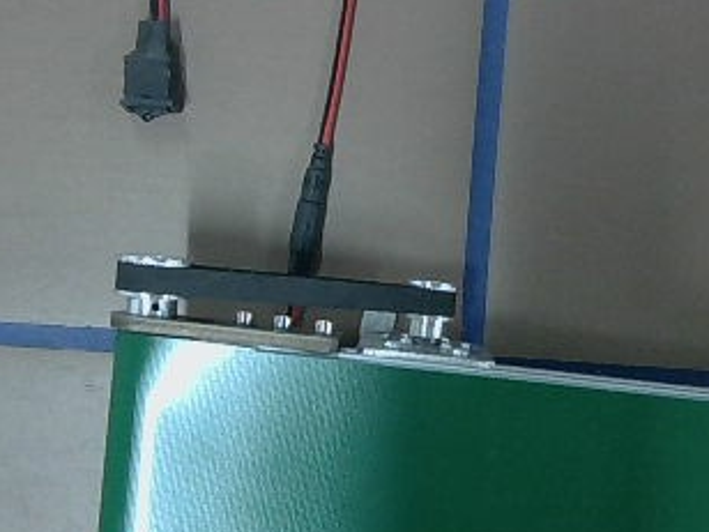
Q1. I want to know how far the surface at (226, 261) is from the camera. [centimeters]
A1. 44.4

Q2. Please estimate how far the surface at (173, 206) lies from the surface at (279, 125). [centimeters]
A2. 5.5

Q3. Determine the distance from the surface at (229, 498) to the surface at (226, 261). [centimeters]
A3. 10.9

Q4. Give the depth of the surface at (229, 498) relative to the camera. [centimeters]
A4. 37.4

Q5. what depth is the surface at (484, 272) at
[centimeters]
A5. 43.8

